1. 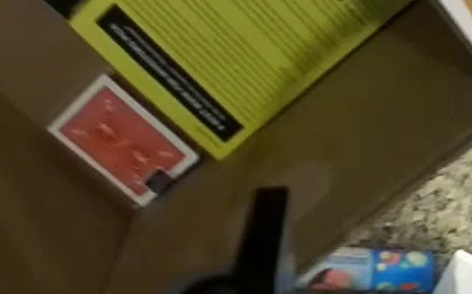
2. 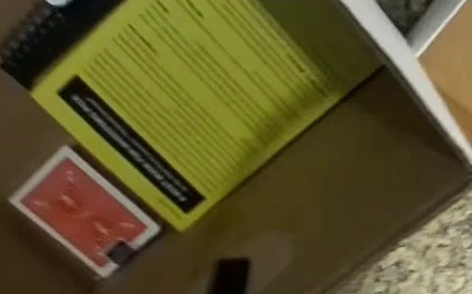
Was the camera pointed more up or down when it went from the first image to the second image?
Up.

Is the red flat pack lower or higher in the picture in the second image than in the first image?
Lower.

